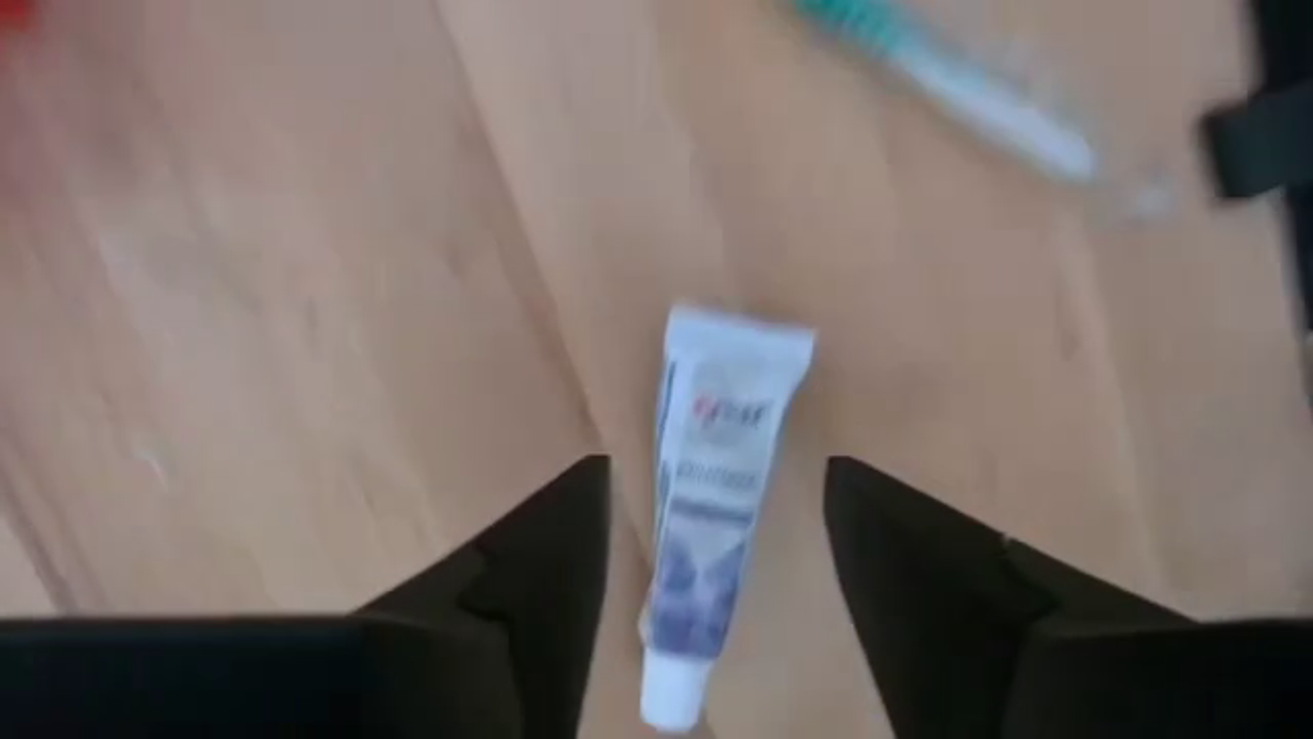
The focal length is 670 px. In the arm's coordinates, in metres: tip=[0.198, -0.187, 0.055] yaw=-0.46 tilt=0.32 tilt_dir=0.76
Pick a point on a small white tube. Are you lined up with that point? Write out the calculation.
Small white tube: pixel (714, 483)
Going straight down, the gripper lands at: (682, 447)
Offset right in the image ≈ 0.008 m
Offset up in the image ≈ -0.009 m
Image right, in the arm's axes = (cos(yaw), sin(yaw)) = (cos(-0.46), sin(-0.46)) = (0.896, -0.444)
Image up, in the arm's axes = (-sin(yaw), cos(yaw)) = (0.444, 0.896)
Move = offset right · image right + offset up · image up = 0.008 · (0.896, -0.444) + (-0.009) · (0.444, 0.896) = (0.003, -0.012) m
Goal = tip + move = (0.198, -0.187) + (0.003, -0.012) = (0.201, -0.199) m
Length of the move = √(0.003² + (-0.012)²) = 0.012 m
Lined up (within 0.02 m)? 0.012 < 0.02, so yes
